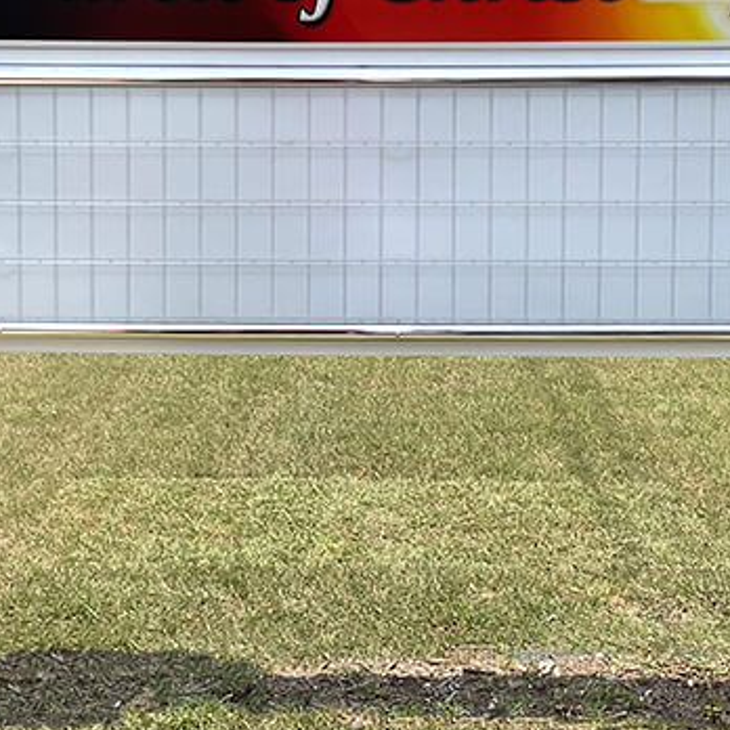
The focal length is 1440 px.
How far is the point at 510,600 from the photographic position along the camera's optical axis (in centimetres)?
812

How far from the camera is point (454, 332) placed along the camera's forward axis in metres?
5.83

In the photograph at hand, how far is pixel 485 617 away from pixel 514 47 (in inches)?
133

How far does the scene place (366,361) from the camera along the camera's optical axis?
17402mm

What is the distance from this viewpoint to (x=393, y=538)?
9.51 metres

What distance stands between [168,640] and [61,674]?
933mm

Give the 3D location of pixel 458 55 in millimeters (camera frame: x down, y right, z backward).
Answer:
(-1239, 374, -5710)

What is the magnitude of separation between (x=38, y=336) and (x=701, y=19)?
9.72 feet

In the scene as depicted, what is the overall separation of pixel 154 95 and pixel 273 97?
0.49 meters

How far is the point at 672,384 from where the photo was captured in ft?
51.7

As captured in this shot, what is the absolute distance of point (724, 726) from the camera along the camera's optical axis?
5890 millimetres

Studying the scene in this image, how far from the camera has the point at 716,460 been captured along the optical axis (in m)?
11.9

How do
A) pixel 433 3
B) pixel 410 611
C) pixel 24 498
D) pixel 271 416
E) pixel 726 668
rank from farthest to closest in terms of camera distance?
pixel 271 416, pixel 24 498, pixel 410 611, pixel 726 668, pixel 433 3

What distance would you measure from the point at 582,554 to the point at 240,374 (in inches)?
313

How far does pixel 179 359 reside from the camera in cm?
1787

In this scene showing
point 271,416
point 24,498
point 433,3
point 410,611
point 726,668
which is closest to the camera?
point 433,3

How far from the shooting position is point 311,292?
19.4 feet

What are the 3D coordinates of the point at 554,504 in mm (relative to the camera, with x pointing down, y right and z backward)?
(1010, 1376, -10398)

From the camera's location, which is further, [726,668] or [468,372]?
[468,372]

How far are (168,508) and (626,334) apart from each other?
5.29m

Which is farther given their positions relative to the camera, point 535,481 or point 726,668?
point 535,481

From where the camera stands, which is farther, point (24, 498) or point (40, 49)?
point (24, 498)

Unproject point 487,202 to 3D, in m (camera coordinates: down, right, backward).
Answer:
(-0.67, 0.50, -5.86)
